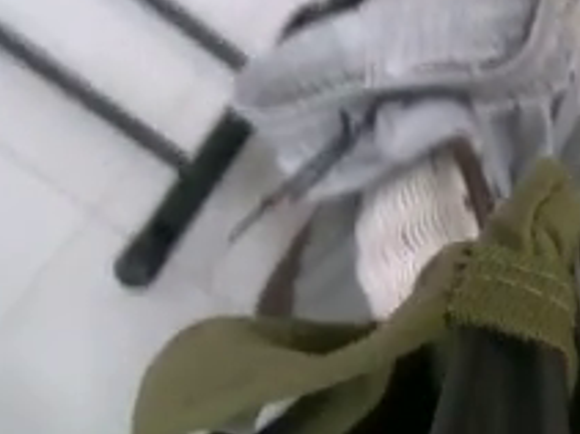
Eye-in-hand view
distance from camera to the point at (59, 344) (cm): 89
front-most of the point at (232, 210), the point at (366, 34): point at (366, 34)
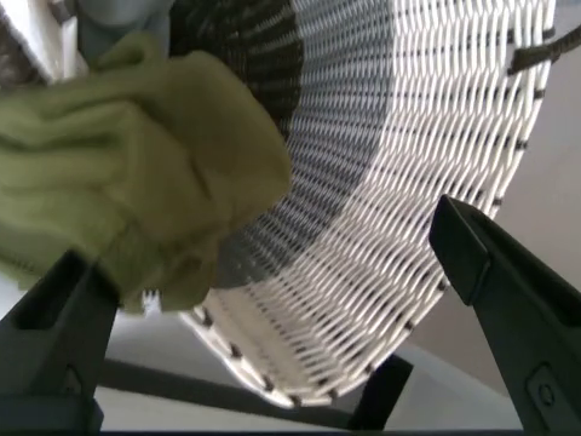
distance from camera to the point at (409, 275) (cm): 33
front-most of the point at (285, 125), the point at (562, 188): point at (285, 125)
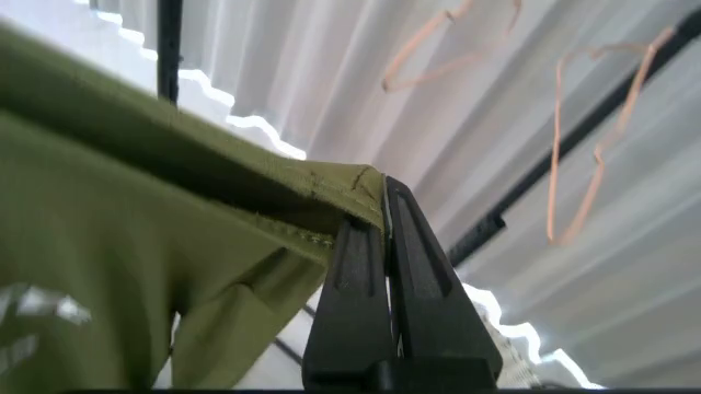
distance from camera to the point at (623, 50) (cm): 87
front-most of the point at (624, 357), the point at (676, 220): point at (676, 220)
